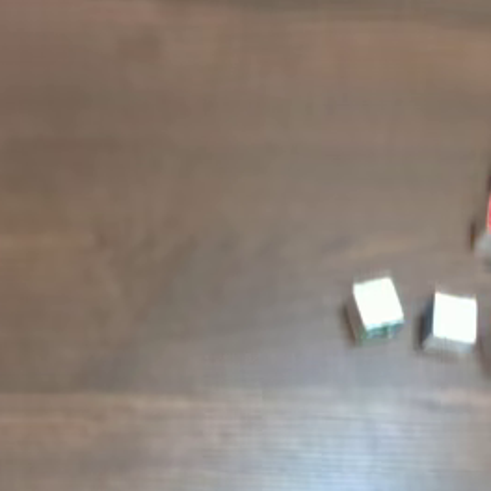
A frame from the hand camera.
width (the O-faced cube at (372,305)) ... 37 millimeters
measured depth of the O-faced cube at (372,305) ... 407 millimeters
